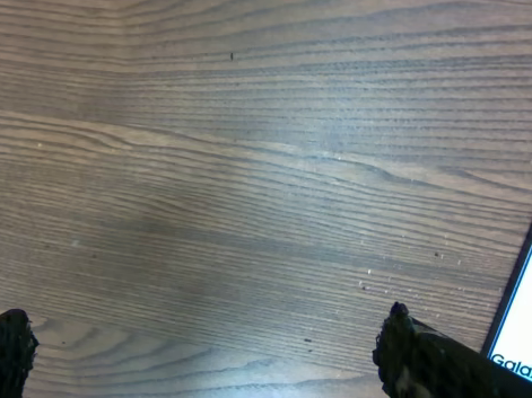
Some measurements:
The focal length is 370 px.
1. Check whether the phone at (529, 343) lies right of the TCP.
Yes.
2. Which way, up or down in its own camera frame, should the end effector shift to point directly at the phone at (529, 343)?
Down.
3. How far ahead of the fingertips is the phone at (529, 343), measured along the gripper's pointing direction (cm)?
12.0cm.
